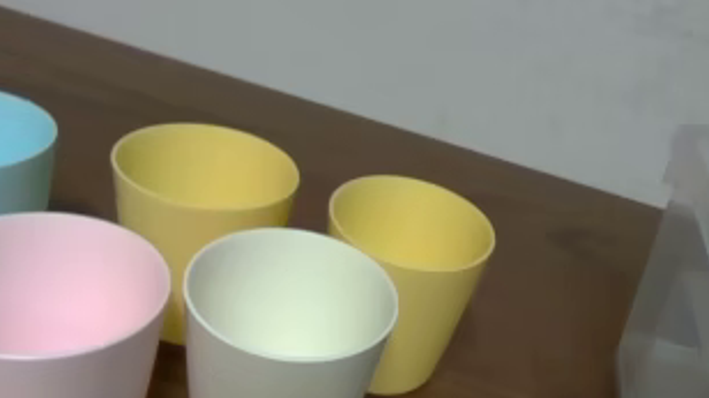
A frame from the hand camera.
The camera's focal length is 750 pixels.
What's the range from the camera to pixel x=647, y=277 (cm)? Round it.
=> Close to 38 cm.
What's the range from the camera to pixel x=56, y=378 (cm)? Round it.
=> Close to 23 cm.
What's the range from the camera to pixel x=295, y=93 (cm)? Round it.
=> Close to 66 cm.
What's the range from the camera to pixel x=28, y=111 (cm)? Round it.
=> Close to 35 cm.
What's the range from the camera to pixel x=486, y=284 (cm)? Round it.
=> Close to 46 cm.
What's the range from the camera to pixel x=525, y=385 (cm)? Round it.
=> Close to 38 cm.
